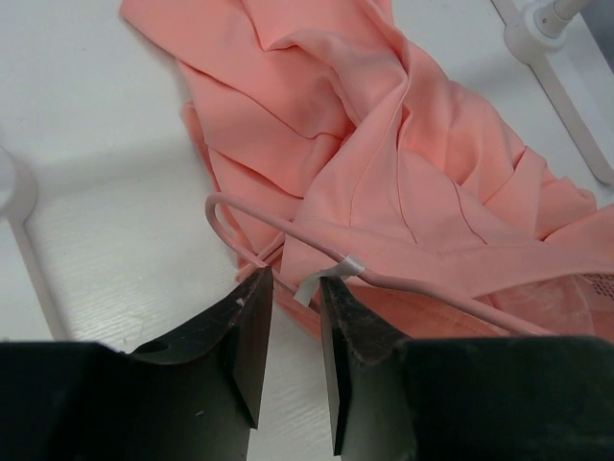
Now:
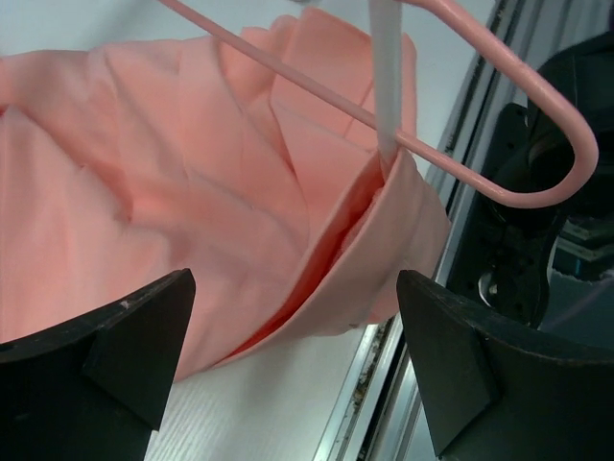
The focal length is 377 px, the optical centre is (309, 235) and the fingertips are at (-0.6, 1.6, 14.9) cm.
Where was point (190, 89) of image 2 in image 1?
[515, 194]
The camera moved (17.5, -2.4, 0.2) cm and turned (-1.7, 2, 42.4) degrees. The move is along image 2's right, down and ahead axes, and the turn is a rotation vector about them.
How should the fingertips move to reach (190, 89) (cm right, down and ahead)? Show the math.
In image 1: (515, 194)
Lens distortion: small
With the camera's turn undone = (515, 194) rotated by (1.7, -2, -42.4) degrees = (417, 61)
Disparity in x = 417 - 190 = 227 px
Pixels from centre = 417 - 309 = 108 px
Depth = (focal length × move right - pixels from centre × move ahead) / disparity = (377 × 17.5 - 108 × 0.2) / 227 = (6597.5 - 21.6) / 227 = 6575.9 / 227 = 29.0 cm
Right of the camera ≈ -9.3 cm
Down from the camera ≈ -11.3 cm
From the fingertips = (right, down, depth) - fingertips = (-9.3, -11.3, 29.0) - (-0.6, 1.6, 14.9) = (-8.7, -12.9, 14.1) cm
Is that point where the fingertips would close? no
